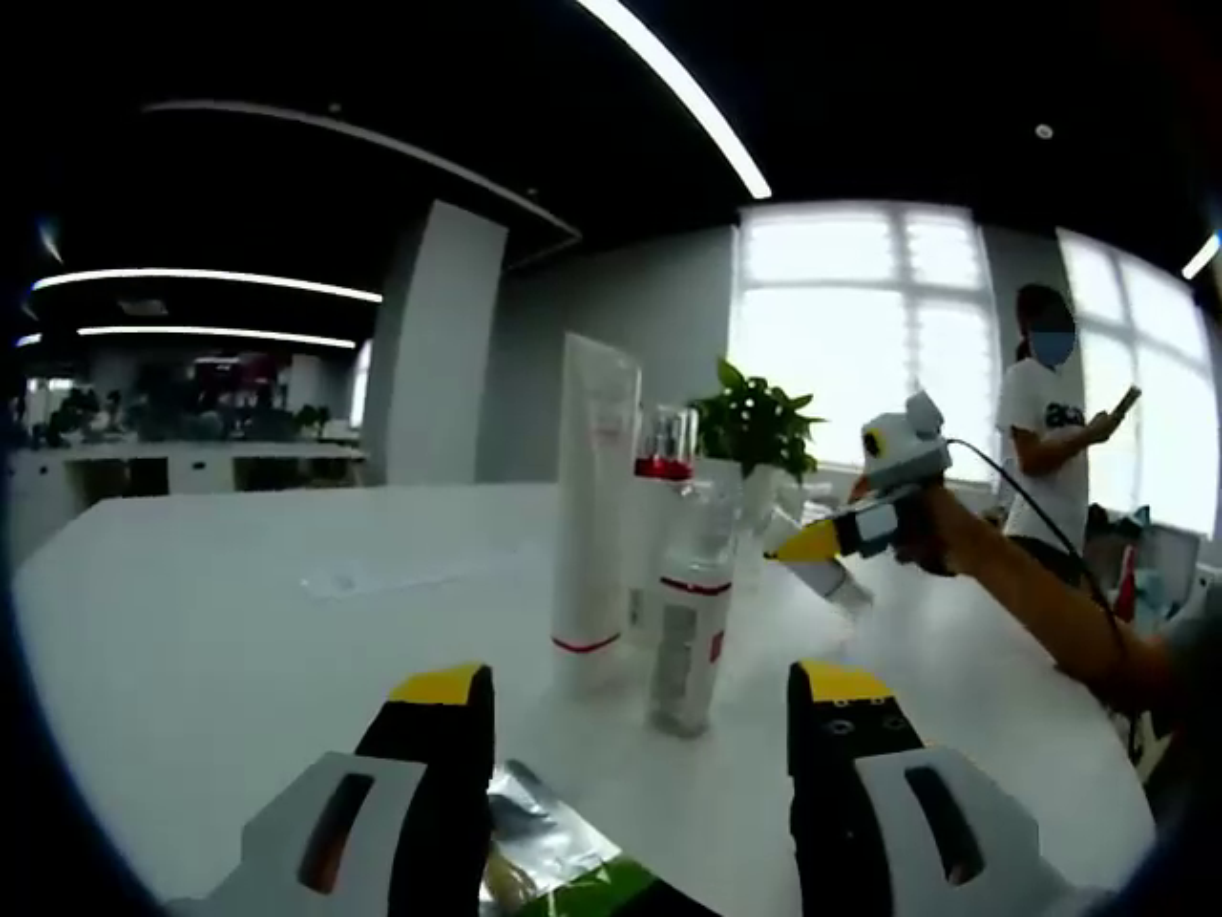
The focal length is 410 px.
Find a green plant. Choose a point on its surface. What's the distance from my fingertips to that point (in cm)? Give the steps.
Where the fingertips would meet: pixel (623, 639), depth ≈ 12.4 cm
Green plant: pixel (753, 425), depth ≈ 90.1 cm
Ahead = object depth - fingertip depth = 90.1 - 12.4 = 77.7 cm
Right of the fingertips ≈ 28.4 cm
Down from the fingertips ≈ -18.5 cm
Straight-line distance = sqrt(ahead^2 + right^2 + down^2) = sqrt(77.7^2 + 28.4^2 + (-18.5)^2) = 84.8 cm
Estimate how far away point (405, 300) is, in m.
2.188
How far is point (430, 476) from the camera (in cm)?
250.2
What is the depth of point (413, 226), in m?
2.250
